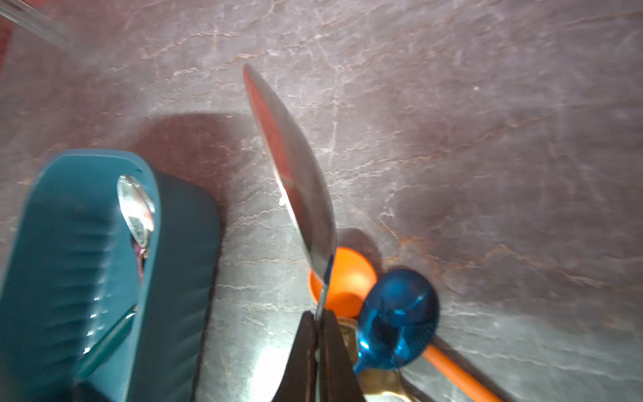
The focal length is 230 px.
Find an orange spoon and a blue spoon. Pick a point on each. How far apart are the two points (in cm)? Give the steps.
Orange spoon: at (347, 275), depth ~ 15.2 cm
Blue spoon: at (400, 313), depth ~ 13.1 cm
Offset in the image plane ~ 3.2 cm
Depth offset = 15.2 - 13.1 = 2.1 cm
Straight-line distance = sqrt(offset in the image plane**2 + depth offset**2) = sqrt(3.2**2 + 2.1**2) = 3.8 cm
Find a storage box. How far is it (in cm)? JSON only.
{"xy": [181, 244], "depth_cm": 14.8}
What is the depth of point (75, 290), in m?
0.219
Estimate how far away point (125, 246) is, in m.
0.238
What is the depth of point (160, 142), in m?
0.245
